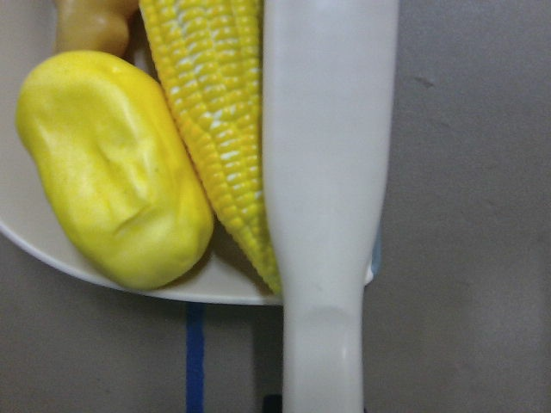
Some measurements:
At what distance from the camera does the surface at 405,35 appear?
17.7 cm
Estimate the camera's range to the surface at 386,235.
18.6 cm
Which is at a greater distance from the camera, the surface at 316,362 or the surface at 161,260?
The surface at 161,260
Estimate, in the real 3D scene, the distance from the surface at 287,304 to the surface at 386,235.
7.9 cm
